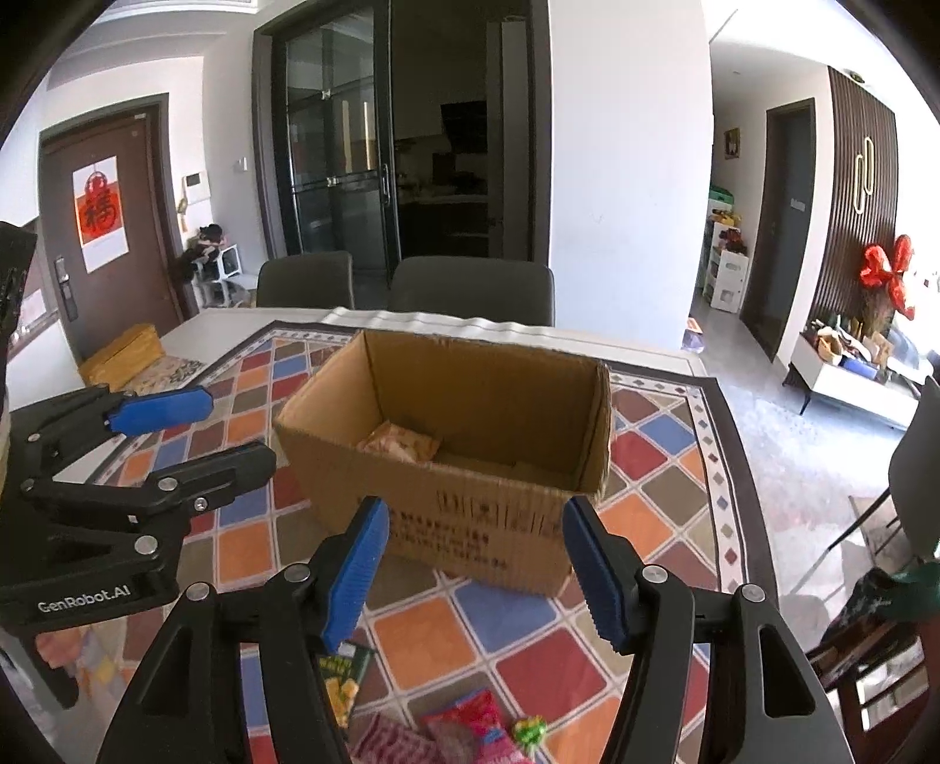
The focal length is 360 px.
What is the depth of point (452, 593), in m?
0.276
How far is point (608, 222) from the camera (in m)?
1.138
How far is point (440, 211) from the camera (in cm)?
310.9
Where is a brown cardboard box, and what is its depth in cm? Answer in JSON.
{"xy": [520, 420], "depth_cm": 34.2}
